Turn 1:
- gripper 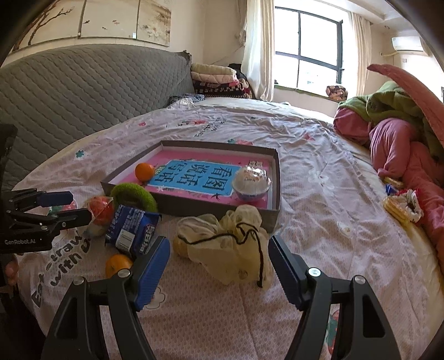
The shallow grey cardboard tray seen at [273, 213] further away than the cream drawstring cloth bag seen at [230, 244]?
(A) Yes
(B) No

A

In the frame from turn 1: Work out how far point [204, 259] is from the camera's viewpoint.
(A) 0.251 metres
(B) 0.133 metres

B

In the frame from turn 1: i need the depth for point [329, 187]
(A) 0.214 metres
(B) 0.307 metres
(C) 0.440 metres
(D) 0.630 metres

B

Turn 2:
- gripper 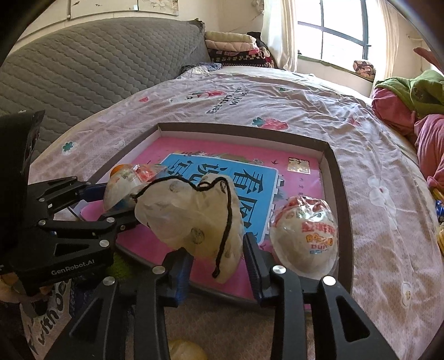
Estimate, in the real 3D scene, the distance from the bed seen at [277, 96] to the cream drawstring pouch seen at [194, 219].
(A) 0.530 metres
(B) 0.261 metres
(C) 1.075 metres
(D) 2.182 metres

A

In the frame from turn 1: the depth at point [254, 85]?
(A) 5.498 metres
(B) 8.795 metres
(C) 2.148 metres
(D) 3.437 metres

C

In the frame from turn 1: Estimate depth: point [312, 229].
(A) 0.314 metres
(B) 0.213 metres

B

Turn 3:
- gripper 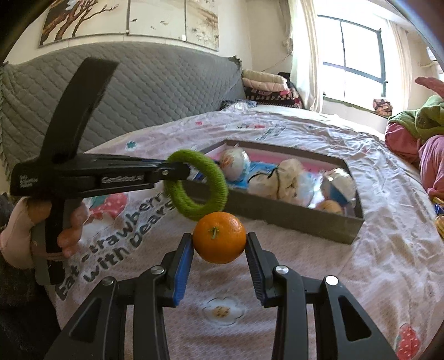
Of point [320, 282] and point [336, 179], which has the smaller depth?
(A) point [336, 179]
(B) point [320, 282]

B

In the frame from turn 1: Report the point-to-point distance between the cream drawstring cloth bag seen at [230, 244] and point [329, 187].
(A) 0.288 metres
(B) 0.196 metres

A

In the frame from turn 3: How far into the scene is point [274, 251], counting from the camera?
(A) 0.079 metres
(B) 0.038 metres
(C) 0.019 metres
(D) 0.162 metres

D

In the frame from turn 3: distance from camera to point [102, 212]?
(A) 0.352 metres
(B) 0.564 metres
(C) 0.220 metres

C

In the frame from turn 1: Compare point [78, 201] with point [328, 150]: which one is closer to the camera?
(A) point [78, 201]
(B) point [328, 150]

A

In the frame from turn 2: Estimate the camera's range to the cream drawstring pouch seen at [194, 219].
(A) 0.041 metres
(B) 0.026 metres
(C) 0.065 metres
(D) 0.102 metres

D

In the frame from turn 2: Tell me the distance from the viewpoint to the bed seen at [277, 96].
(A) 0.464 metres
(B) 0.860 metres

A

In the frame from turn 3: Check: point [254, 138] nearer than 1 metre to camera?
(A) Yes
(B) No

A

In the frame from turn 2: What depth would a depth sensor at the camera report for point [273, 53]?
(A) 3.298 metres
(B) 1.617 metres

B

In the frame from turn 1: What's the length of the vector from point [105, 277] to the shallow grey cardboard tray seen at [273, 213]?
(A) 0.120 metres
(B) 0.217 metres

B

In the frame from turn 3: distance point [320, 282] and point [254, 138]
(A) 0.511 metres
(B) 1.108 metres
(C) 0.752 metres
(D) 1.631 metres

A

